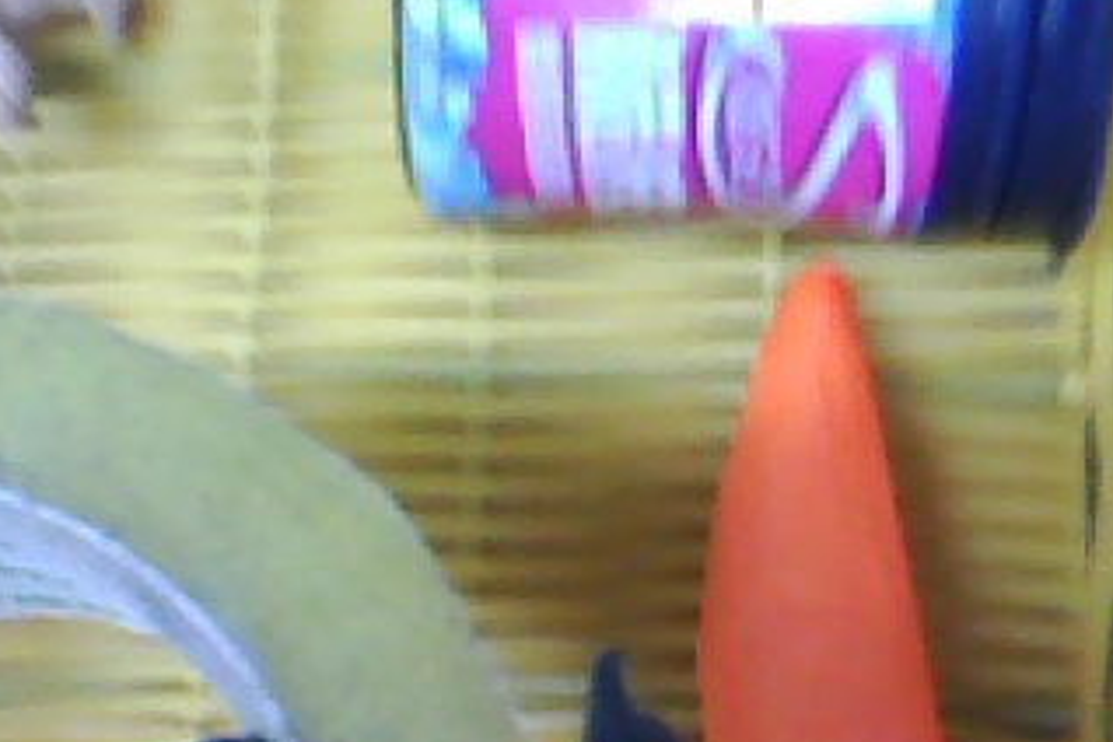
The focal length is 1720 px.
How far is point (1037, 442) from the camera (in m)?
0.216
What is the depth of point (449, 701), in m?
0.107
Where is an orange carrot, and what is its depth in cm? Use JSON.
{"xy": [820, 719], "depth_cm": 18.5}
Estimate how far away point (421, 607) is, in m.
0.110
